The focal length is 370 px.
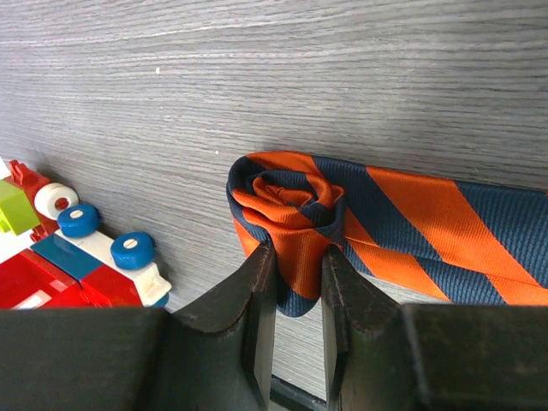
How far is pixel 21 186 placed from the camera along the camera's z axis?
29.2 centimetres

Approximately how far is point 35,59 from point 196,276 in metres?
0.17

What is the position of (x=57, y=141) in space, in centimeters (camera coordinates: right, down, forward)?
(-15.4, -4.6, 27.6)

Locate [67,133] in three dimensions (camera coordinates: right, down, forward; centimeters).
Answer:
(-14.0, -4.9, 26.1)

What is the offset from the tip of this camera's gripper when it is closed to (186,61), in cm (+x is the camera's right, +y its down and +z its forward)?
(-4.7, -8.1, 1.3)

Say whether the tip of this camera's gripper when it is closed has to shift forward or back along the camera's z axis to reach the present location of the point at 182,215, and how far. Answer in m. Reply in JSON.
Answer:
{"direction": "forward", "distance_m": 0.080}

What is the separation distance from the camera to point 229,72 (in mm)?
150

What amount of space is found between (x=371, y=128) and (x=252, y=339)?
79 mm

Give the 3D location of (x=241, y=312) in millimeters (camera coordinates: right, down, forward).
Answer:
(-7, 23, 81)

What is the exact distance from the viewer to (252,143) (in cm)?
16.3

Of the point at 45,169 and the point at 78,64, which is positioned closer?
the point at 78,64

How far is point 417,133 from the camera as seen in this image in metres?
0.12

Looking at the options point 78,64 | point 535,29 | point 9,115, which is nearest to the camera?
point 535,29

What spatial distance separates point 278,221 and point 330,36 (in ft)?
0.20

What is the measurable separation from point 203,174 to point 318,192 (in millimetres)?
82

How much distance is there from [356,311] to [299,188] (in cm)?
7.0

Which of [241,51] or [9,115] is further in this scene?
[9,115]

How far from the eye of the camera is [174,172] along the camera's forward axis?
0.691 ft

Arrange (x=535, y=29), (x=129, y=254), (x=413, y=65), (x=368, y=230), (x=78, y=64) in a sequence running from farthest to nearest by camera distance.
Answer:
(x=129, y=254) → (x=78, y=64) → (x=368, y=230) → (x=413, y=65) → (x=535, y=29)

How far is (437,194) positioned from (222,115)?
0.321 ft

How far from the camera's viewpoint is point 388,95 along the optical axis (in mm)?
116

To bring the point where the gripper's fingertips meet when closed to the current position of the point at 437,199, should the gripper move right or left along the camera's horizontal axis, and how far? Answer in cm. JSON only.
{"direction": "right", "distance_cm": 4.2}

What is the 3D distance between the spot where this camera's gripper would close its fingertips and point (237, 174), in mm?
39

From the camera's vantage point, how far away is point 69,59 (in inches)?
8.38

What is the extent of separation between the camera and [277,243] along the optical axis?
12.4cm

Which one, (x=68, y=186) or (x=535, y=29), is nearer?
(x=535, y=29)

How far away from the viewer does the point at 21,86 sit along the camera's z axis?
264mm
